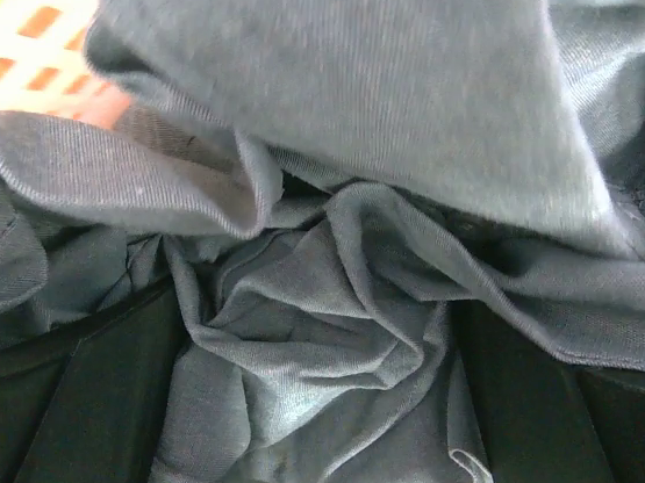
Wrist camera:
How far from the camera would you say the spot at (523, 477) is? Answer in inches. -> Around 3.8 in.
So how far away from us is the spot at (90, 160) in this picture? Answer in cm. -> About 8.3 cm.
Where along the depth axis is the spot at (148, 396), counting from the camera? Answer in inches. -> Depth: 4.5 in.
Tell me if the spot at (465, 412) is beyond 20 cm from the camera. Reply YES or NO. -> NO
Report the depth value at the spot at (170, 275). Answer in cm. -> It's 11.8 cm away.
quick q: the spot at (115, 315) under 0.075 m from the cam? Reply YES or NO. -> NO
